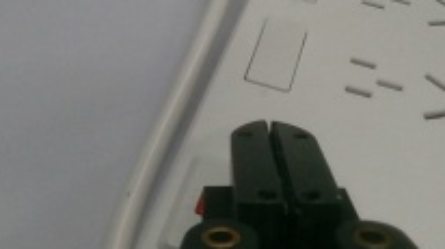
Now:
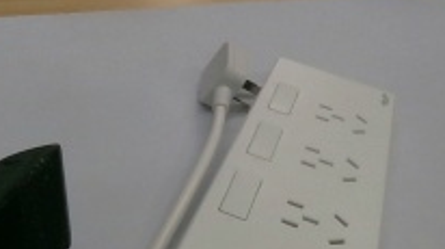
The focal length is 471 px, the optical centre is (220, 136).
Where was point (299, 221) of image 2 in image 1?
[372, 88]
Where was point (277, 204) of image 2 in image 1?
[335, 65]
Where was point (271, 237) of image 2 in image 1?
[332, 114]
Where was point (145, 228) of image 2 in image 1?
[134, 119]
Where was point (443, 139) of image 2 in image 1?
out of view
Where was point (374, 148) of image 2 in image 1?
out of view
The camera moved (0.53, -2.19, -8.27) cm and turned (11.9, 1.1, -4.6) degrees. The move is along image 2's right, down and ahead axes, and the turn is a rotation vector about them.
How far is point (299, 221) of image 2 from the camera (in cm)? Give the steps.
In image 1: (372, 88)
Lens distortion: small
Without the rotation = (372, 88) rotated by (-11.9, -1.1, 4.6) degrees = (362, 198)
Disparity in x = 362 − 299 = 63 px
Pixels from centre = 362 − 220 = 142 px
Depth = (focal length × move right − pixels from centre × move ahead) ÷ disparity = (471 × 0.53 − 142 × (-8.27)) ÷ 63 = (249.63 − (-1174.34)) ÷ 63 = 1423.97 ÷ 63 = 22.6 cm
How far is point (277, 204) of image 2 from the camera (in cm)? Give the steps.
In image 1: (335, 65)
Lens distortion: small
Without the rotation = (335, 65) rotated by (-11.9, -1.1, 4.6) degrees = (326, 172)
Disparity in x = 326 − 277 = 49 px
Pixels from centre = 326 − 220 = 106 px
Depth = (focal length × move right − pixels from centre × move ahead) ÷ disparity = (471 × 0.53 − 106 × (-8.27)) ÷ 49 = (249.63 − (-876.62)) ÷ 49 = 1126.25 ÷ 49 = 23.0 cm
